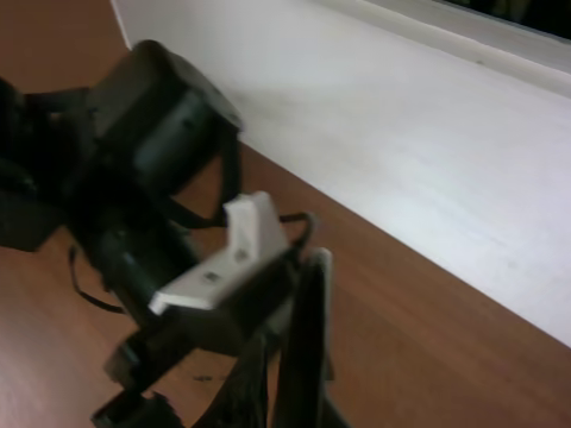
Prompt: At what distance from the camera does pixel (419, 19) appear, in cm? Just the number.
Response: 47.8

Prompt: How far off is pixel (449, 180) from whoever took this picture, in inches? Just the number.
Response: 22.6

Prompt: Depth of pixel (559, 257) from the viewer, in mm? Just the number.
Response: 531

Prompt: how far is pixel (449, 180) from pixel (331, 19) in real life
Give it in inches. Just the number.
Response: 11.3

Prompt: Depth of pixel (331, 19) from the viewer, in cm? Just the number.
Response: 53.8

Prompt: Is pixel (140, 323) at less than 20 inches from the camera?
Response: yes

